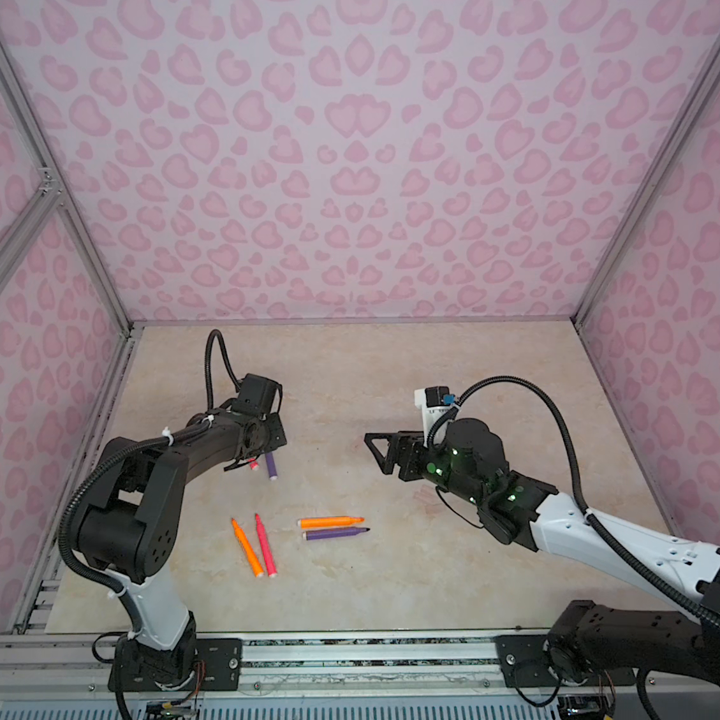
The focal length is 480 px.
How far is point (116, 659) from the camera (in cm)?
66.6
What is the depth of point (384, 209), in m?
1.03
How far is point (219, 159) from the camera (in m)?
0.94
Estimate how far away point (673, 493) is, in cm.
95.9
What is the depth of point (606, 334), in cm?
117.3
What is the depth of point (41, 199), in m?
0.90
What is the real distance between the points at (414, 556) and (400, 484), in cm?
13.7
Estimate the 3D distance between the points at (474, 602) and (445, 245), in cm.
73.6
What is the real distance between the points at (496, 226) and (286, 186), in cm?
47.2
